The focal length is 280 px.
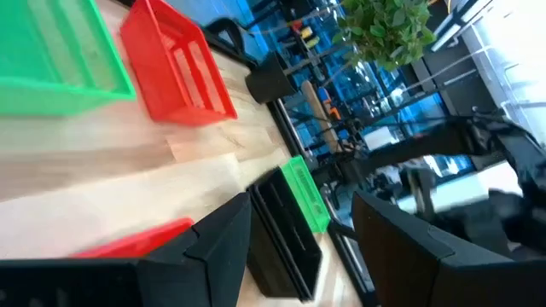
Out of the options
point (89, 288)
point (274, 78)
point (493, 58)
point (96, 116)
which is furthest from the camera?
point (493, 58)

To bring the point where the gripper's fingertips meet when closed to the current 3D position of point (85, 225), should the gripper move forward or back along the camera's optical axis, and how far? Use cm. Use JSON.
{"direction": "forward", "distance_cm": 8.9}

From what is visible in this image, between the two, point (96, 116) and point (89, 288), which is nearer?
point (89, 288)

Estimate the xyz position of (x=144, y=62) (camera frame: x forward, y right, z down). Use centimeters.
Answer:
(31.0, -14.8, -10.6)

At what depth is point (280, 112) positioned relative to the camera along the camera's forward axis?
31.60 inches

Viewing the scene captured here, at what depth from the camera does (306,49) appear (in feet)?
13.25

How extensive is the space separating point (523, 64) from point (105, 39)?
13.526 ft

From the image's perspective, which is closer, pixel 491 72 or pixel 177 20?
pixel 177 20

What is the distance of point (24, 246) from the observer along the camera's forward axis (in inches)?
6.41

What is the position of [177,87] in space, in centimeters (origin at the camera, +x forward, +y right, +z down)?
(28.9, -10.3, -7.2)

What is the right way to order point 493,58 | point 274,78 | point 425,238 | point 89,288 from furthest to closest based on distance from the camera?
1. point 493,58
2. point 274,78
3. point 425,238
4. point 89,288

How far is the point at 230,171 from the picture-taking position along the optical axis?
42.8cm

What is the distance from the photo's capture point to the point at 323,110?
2241 millimetres

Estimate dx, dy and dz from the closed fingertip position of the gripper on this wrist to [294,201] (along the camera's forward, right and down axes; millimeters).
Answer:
(315, 19, 50)

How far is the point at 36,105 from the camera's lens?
17.6cm

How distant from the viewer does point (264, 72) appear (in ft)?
2.20

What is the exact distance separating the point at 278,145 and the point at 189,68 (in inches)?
13.90

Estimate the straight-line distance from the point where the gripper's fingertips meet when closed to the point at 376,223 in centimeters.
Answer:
3.4

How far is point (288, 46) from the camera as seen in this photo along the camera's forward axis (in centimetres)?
411.4

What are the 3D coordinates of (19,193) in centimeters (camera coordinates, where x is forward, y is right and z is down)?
(17.1, -16.0, 2.3)

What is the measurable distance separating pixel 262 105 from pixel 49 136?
1.839 ft

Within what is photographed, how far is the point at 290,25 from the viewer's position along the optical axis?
157.65 inches

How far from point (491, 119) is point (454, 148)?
0.09 metres

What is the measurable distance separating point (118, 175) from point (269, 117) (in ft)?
1.75

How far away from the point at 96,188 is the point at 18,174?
0.05m

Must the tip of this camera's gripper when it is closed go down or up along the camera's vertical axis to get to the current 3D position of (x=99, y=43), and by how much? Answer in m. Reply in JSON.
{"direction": "up", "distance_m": 0.109}

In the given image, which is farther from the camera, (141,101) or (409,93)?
(409,93)
